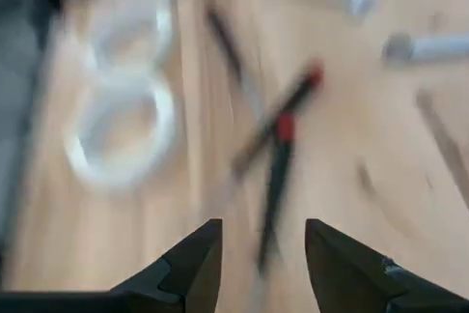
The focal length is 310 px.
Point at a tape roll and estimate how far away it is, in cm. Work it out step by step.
Pixel: (119, 173)
Edges: (80, 177), (169, 88)
Apparent size = √((169 - 80)² + (177 - 88)²) = 126 px
Real size ≈ 11.3 cm
Depth = focal length × real size / apparent size = 310 × 11.3 / 126 = 27.8 cm
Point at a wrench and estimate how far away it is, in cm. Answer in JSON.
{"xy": [408, 49], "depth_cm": 24.0}
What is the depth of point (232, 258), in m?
0.221
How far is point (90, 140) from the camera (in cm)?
30.2
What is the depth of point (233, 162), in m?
0.252
